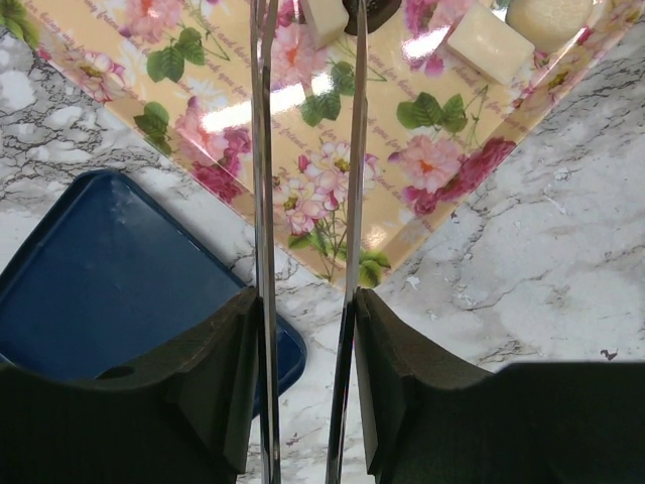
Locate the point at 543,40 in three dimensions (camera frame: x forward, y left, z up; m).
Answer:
(0.187, -0.104, 0.098)

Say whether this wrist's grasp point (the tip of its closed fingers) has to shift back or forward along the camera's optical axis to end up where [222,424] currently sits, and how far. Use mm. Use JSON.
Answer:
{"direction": "back", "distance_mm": 56}

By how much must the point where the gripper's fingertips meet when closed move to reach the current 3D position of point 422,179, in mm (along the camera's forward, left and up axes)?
(72, -61, 56)

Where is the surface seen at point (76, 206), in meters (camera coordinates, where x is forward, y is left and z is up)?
(0.248, 0.159, 0.026)

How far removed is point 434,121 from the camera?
0.688 feet

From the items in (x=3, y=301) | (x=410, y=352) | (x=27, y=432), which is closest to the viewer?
(x=27, y=432)

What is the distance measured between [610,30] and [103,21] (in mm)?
255

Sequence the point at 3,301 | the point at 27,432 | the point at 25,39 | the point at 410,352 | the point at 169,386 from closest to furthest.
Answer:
the point at 27,432 < the point at 169,386 < the point at 410,352 < the point at 25,39 < the point at 3,301

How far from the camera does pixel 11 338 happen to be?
287 mm

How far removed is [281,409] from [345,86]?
221mm

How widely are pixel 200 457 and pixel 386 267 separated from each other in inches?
6.46

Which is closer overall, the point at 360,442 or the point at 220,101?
the point at 220,101

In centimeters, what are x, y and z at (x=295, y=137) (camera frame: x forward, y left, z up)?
(21.9, 1.7, 6.0)

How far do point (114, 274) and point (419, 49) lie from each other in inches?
9.11

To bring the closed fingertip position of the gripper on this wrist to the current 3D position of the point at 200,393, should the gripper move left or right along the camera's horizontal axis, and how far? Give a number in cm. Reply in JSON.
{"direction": "left", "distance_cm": 1.8}

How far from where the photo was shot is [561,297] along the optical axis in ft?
0.78

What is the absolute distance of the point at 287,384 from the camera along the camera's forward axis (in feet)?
0.89

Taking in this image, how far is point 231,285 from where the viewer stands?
0.838 ft

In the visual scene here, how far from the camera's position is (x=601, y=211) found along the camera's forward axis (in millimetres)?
220

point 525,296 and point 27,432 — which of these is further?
point 525,296

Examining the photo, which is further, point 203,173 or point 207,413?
point 203,173

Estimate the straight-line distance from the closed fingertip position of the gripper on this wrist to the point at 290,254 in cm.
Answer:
8.1

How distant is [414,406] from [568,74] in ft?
0.66

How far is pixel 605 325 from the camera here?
0.789 ft

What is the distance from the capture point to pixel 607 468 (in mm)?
29

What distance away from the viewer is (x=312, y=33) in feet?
0.64
